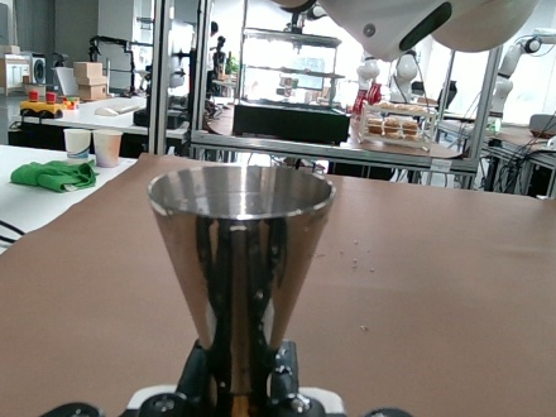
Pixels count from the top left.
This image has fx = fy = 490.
When the jigger at (239, 231) and pixel (415, 152) are compared by camera distance, the farther is pixel (415, 152).
Comparing pixel (205, 124) and pixel (42, 334), the more distant object is pixel (205, 124).
Measured from the camera, pixel (183, 359) is 47 cm away.
Pixel (80, 373) is at a depth of 43 cm.
Between pixel (312, 126) and pixel (186, 267), the nearer to the camera turns out to be pixel (186, 267).
The estimated distance from pixel (80, 373) to the jigger at (239, 231) is 39 cm.
As the crow flies, pixel (186, 267) to pixel (183, 359) is 38 cm.
